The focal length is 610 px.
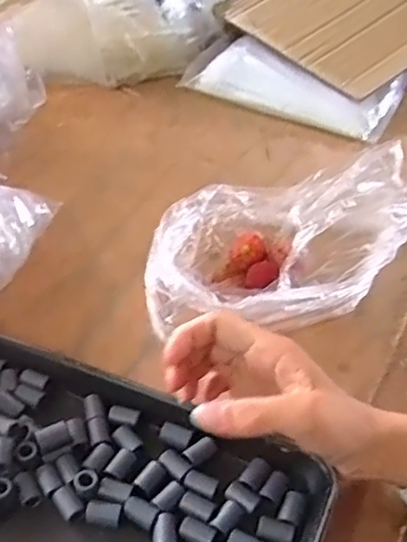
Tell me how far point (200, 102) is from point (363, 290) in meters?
0.366

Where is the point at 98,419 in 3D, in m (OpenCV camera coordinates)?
(-0.069, 0.098, 0.388)

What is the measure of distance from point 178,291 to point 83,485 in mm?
161

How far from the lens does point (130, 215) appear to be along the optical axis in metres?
0.573

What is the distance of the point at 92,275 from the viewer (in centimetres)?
51.3

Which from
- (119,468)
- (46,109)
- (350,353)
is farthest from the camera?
(46,109)

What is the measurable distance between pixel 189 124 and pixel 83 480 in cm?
47.8

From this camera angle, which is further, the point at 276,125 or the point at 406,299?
the point at 276,125

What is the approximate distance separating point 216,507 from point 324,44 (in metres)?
0.786

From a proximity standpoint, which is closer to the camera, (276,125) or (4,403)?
(4,403)

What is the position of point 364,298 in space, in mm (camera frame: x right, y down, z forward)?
(126, 25, 500)

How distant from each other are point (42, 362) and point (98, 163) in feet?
0.915

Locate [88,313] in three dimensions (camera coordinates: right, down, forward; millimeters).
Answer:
(-92, 35, 481)

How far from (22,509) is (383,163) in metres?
0.394

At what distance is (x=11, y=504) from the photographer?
0.343 meters

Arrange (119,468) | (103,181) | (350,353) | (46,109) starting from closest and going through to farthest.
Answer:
(119,468)
(350,353)
(103,181)
(46,109)

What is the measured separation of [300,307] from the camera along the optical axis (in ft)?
1.533

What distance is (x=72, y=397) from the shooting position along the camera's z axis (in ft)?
1.346

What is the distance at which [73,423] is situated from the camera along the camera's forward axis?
0.384 meters

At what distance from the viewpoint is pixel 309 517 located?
0.344 meters

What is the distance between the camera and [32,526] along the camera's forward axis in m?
0.337

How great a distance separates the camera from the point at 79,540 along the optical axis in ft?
1.094

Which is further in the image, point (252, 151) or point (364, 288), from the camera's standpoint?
point (252, 151)
